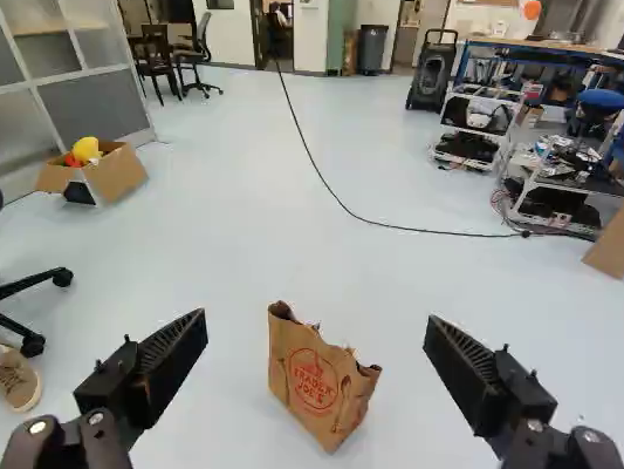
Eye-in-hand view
**Question:** Give the depth of the grocery bag at (322, 387) relative to the camera.
**Answer:** 0.76 metres

**Question:** What's the distance from my viewpoint to pixel (244, 190)?
**Answer:** 2.12 metres

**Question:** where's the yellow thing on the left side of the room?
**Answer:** it's in the open cardboard box on the floor.

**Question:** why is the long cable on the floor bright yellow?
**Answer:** it's not yellow, it's black

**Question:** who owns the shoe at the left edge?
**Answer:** can't tell from the photo

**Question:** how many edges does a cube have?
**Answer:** twelve

